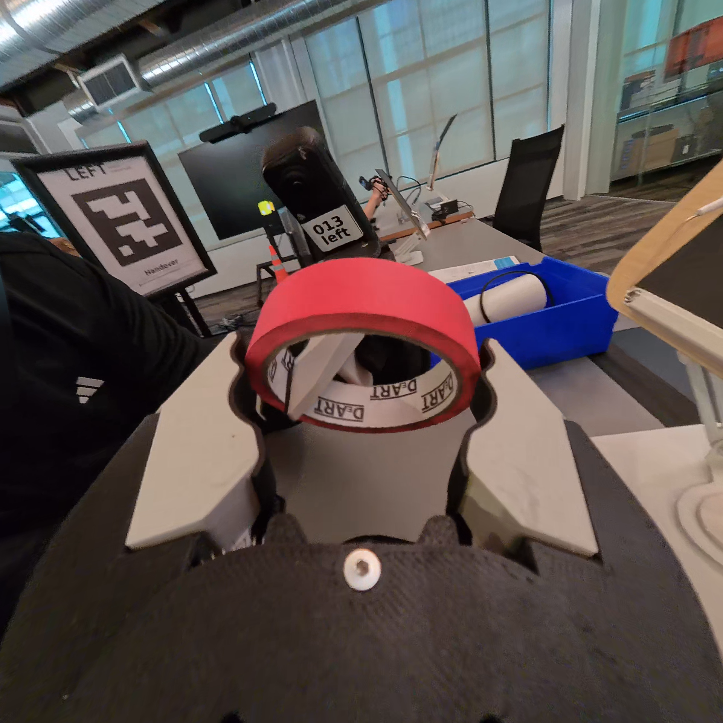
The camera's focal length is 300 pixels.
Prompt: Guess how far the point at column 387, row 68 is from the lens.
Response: 13.2 ft.

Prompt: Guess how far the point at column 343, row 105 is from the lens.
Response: 13.9 ft.

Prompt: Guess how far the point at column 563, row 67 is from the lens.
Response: 12.6 ft.

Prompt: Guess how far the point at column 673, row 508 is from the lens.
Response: 0.9 ft.

